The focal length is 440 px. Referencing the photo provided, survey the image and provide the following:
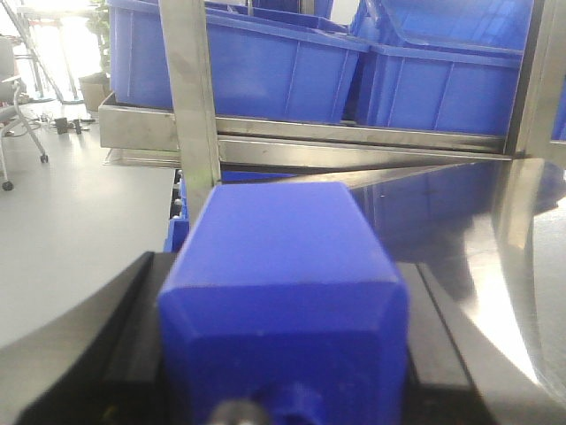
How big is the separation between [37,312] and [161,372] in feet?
5.69

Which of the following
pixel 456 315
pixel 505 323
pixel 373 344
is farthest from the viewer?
pixel 505 323

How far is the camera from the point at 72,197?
241.7 centimetres

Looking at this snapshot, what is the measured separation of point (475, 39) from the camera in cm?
110.0

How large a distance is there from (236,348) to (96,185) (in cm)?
269.2

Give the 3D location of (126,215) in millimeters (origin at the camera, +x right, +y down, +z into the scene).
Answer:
(-725, 116, 2208)

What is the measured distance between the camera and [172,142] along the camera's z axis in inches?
28.43

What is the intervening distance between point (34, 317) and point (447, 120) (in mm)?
1464

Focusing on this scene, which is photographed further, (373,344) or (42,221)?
(42,221)

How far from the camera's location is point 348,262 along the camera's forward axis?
7.7 centimetres

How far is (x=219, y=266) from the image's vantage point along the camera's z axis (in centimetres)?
7.7

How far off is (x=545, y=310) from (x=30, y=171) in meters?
2.99

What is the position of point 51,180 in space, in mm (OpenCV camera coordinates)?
(-1313, -74, 2655)

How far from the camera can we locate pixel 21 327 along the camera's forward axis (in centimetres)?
149.4

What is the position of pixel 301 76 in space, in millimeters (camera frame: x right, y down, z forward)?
(59, -220, 830)

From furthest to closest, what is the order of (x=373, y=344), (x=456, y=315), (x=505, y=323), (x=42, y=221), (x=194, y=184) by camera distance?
(x=42, y=221)
(x=194, y=184)
(x=505, y=323)
(x=456, y=315)
(x=373, y=344)

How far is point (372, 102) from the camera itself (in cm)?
84.0

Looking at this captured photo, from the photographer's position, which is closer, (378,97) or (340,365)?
(340,365)

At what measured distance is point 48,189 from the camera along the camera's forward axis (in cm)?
254.2

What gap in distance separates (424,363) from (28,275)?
198.1 cm

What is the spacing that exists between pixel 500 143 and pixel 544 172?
0.385 ft

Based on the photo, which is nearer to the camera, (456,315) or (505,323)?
(456,315)

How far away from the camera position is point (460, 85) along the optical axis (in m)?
0.83
